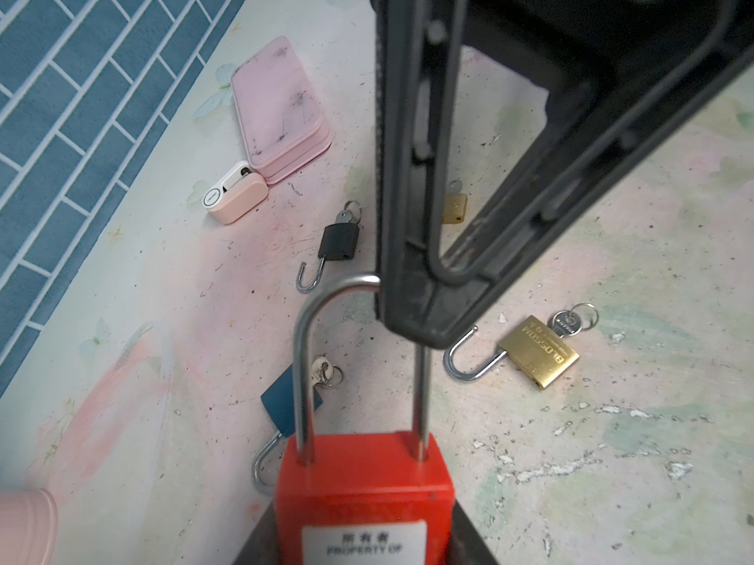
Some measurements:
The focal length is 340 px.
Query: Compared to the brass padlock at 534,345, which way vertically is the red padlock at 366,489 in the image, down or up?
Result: down
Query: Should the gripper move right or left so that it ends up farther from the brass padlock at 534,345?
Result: left
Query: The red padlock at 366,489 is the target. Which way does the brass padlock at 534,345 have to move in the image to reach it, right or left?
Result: left
